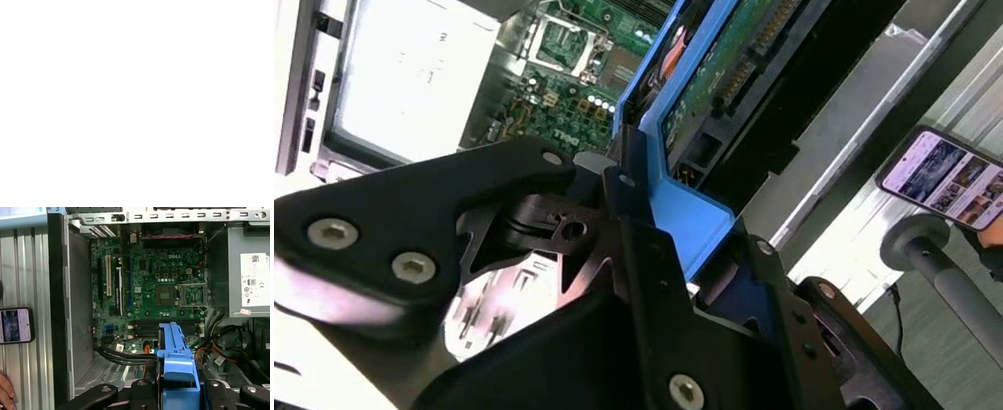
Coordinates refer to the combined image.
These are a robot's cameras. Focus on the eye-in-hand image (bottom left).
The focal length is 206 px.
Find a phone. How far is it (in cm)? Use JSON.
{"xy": [13, 325], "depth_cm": 45.2}
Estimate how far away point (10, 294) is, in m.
0.46
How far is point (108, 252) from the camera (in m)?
0.44
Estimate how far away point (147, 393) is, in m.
0.10
